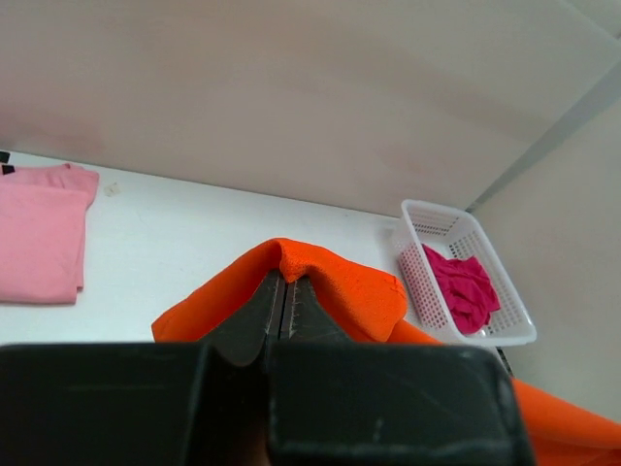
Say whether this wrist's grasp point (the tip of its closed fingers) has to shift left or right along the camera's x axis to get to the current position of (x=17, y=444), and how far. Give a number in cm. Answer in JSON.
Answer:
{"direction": "left", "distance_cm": 1.7}

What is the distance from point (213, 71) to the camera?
59.0 cm

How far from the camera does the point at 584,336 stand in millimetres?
779

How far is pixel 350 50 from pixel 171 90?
0.294 m

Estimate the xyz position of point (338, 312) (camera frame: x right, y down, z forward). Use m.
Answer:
(0.013, 0.029, 0.145)

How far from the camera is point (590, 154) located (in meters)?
0.802

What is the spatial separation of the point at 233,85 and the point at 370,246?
462mm

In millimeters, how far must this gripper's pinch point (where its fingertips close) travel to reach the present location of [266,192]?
695

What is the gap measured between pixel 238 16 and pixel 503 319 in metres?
0.812

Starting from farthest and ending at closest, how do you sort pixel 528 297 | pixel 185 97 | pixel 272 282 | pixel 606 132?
pixel 528 297 → pixel 606 132 → pixel 185 97 → pixel 272 282

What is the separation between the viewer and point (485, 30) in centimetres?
63.2

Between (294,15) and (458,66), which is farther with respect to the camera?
(458,66)

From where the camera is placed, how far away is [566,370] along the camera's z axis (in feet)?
2.636

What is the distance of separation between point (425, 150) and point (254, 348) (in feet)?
2.743

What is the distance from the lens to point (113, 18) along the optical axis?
0.504m

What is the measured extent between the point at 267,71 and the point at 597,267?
0.754m

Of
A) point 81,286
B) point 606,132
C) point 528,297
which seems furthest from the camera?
point 528,297

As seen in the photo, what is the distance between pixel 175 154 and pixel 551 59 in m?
0.727

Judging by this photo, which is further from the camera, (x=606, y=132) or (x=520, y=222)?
(x=520, y=222)

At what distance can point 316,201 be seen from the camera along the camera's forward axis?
892 millimetres

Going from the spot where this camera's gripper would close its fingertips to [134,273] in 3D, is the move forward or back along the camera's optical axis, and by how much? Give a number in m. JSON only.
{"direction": "forward", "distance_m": 0.443}

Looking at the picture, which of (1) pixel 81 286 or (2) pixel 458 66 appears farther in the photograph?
(2) pixel 458 66

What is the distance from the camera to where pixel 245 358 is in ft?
0.218

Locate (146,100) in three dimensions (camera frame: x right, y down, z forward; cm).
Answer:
(-25.2, -21.8, 60.7)

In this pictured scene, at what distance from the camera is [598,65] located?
2.439 ft

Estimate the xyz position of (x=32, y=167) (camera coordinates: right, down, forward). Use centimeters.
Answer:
(-44.4, -11.4, 61.9)

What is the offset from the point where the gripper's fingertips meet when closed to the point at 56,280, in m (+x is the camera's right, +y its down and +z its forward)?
(-0.338, 0.044, 0.377)
